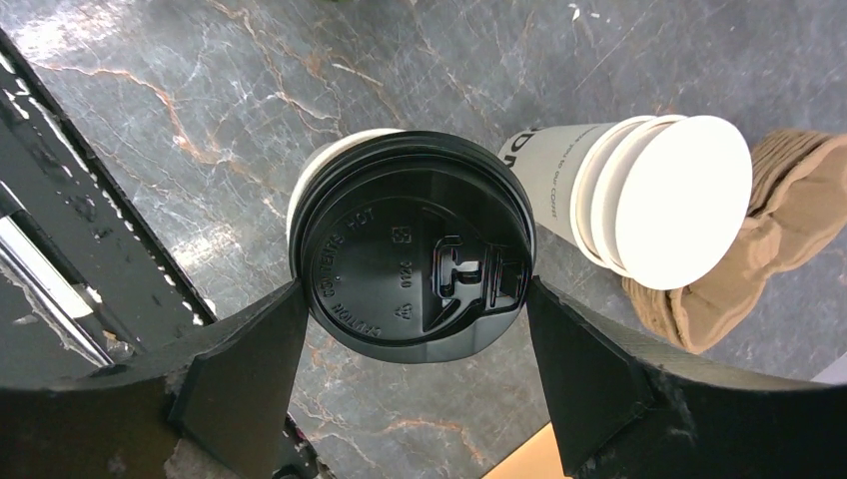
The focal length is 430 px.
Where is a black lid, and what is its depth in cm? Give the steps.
Position in the image: (415, 259)
Edges: (291, 247), (533, 247)
Size in pixels = 533 − 291 = 242 px
Real size ≈ 8.2 cm
Depth = focal length × real size ÷ size in pixels = 430 × 8.2 ÷ 242 = 14.6 cm
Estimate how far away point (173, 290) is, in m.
0.280
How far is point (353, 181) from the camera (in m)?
0.135
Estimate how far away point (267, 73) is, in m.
0.262
